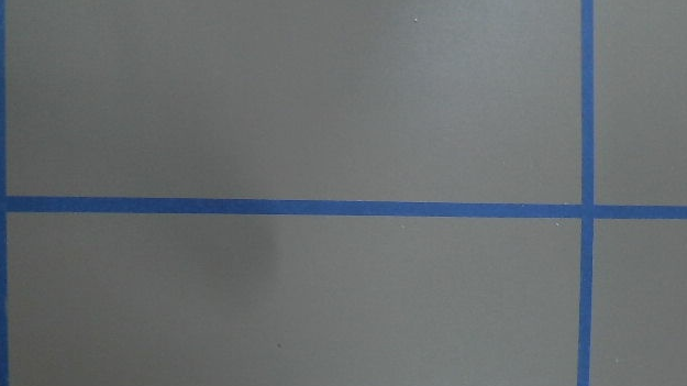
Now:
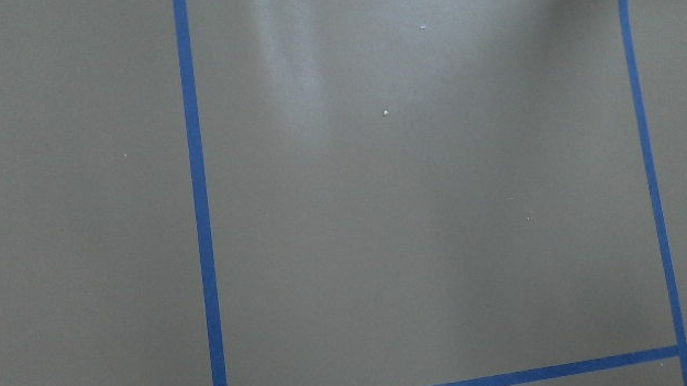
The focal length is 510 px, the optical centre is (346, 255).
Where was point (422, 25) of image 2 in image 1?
out of view
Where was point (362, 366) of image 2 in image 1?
[177, 162]
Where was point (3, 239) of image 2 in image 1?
out of view
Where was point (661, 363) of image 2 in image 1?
[556, 223]
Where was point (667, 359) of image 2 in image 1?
[565, 219]
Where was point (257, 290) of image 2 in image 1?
[55, 50]
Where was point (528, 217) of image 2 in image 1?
[415, 17]
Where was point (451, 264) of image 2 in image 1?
[306, 59]
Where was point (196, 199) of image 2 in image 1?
out of view
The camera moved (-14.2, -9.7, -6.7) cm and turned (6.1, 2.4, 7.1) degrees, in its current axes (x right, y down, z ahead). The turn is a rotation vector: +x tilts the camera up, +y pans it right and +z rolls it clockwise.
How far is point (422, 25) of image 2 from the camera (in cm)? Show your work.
Same point in image 1: out of view, so can't triangulate
Depth by eye ≈ 43.5 cm
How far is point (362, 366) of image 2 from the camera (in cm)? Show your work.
Same point in image 1: (177, 162)
Lens distortion: small
Corrected for the turn = (177, 162) rotated by (-6.1, -2.4, -7.1) degrees = (148, 239)
Parallax in x = 148 - 362 = -214 px
Pixels from centre = 148 - 346 = -198 px
Depth = (focal length * move right - pixels from centre * move ahead) / parallax = (510 * (-14.2) - (-198) * (-6.7)) / (-214) = (-7242 - 1326.6) / (-214) = -8568.6 / (-214) = 40.0 cm
